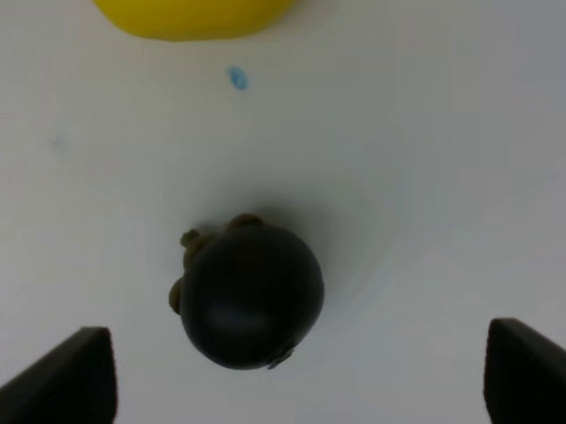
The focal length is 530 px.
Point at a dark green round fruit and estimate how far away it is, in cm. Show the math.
Pixel: (252, 296)
Endpoints: (201, 352), (298, 238)
Size in pixels = √((298 - 201)² + (352 - 238)²) = 150 px
Real size ≈ 6.3 cm
Depth = focal length × real size / size in pixels = 530 × 6.3 / 150 = 22.3 cm
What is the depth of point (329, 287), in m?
0.271
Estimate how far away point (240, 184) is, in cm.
26.0
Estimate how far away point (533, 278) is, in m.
0.270
